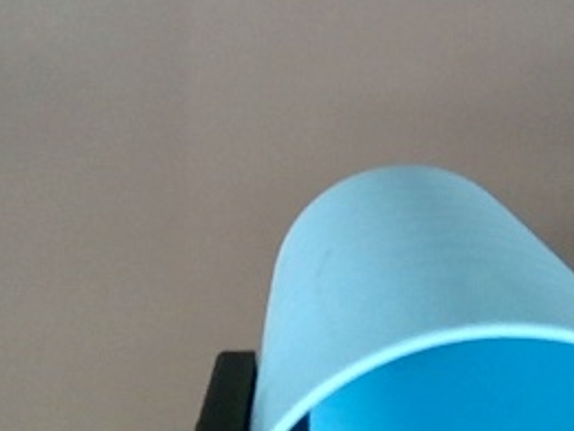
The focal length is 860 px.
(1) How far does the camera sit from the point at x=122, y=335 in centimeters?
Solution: 60.2 cm
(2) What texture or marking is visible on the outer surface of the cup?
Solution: The outer surface is mostly smooth, with faint, fine lines running across it.
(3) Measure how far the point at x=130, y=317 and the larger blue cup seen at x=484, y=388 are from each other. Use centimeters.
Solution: 43.9 cm
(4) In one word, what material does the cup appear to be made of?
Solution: Plastic
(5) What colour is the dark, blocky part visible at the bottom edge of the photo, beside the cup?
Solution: Black
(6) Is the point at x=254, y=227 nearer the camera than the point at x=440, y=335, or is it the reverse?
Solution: The point at x=440, y=335
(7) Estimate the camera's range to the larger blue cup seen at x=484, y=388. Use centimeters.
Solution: 18.4 cm
